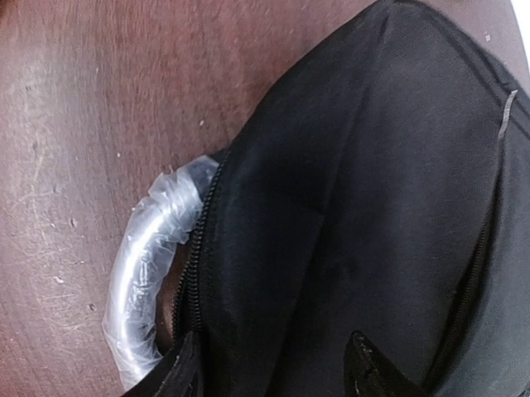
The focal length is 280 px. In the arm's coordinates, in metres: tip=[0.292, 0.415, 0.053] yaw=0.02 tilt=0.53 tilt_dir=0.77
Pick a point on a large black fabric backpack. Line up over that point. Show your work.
Large black fabric backpack: pixel (358, 266)
Spot straight below the gripper: (254, 323)
Offset right in the picture ≈ 0.054 m
Offset up in the picture ≈ 0.017 m
Picture right, in the arm's axes = (cos(yaw), sin(yaw)) = (cos(0.02), sin(0.02)) = (1.000, 0.020)
Picture up, in the arm's axes = (-sin(yaw), cos(yaw)) = (-0.020, 1.000)
Move = offset right × picture right + offset up × picture up = 0.054 × (1.000, 0.020) + 0.017 × (-0.020, 1.000) = (0.054, 0.018) m
Goal = tip + move = (0.292, 0.415) + (0.054, 0.018) = (0.346, 0.433) m
Length of the move = √(0.054² + 0.018²) = 0.057 m
Lined up to begin with (within 0.02 m)? 0.057 ≥ 0.02, so no
